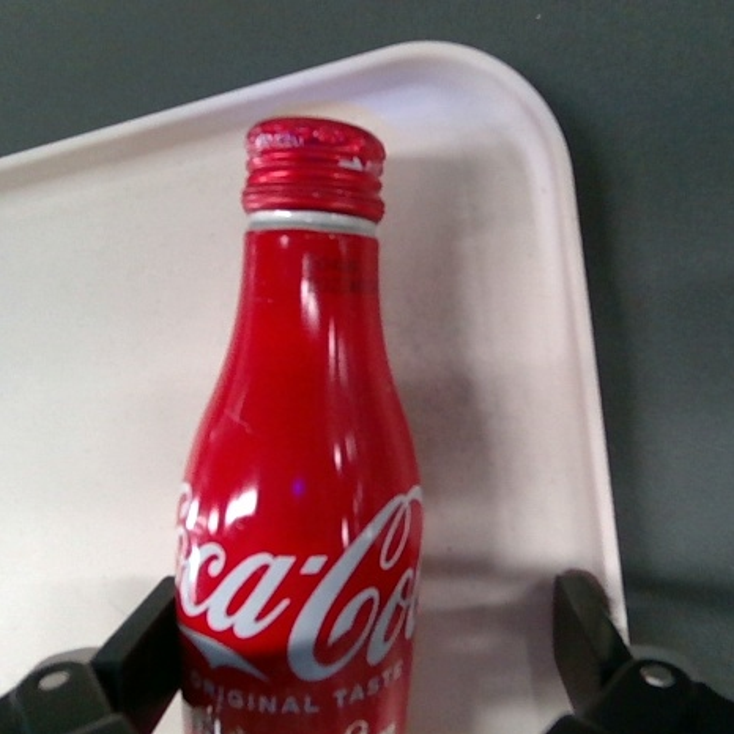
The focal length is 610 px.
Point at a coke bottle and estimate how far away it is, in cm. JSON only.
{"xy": [307, 504], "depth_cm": 11.5}
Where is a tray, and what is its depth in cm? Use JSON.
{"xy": [40, 348], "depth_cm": 19.1}
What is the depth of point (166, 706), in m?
0.12
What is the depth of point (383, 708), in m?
0.13
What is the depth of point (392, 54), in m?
0.15
